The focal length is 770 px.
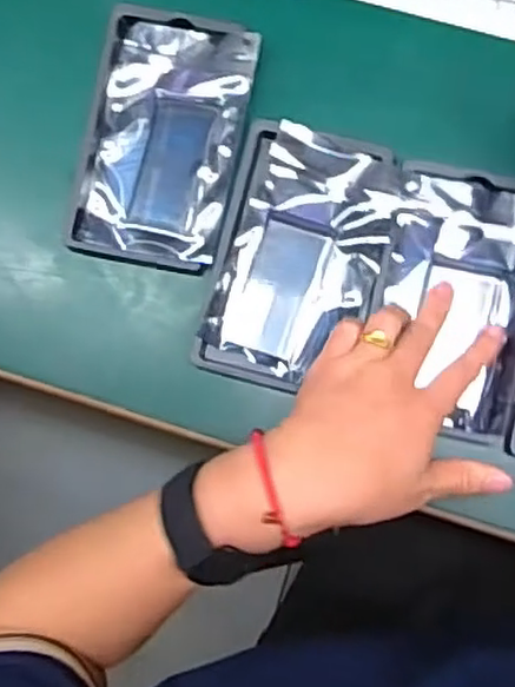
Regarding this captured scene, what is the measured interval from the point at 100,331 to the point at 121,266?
0.145 ft

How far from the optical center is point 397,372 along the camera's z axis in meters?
0.42

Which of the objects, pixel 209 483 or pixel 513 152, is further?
pixel 513 152

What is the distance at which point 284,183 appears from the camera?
485mm

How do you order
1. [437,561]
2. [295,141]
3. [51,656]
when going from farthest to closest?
[437,561] → [295,141] → [51,656]

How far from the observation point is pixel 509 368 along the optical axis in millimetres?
459

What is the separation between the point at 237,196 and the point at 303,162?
46mm

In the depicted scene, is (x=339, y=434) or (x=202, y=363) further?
(x=202, y=363)

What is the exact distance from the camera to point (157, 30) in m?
0.51

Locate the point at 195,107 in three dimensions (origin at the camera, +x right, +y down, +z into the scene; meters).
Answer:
(-0.039, -0.149, 0.496)

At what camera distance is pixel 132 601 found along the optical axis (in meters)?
0.42

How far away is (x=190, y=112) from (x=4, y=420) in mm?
836

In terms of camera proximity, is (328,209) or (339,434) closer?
(339,434)

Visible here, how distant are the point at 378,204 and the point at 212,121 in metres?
0.12

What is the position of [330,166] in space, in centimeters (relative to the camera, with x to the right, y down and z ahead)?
(4.6, -11.0, 48.2)

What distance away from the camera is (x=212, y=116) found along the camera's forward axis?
0.49 m

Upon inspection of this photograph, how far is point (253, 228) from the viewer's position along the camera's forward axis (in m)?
0.49

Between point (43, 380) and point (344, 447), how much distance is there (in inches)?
8.72

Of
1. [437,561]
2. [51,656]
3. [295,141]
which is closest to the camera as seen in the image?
[51,656]

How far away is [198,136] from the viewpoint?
492 millimetres

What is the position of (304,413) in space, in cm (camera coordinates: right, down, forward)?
(2.5, 3.6, 40.2)

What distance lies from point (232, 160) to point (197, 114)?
0.04 m

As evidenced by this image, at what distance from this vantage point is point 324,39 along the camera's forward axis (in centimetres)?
50.5
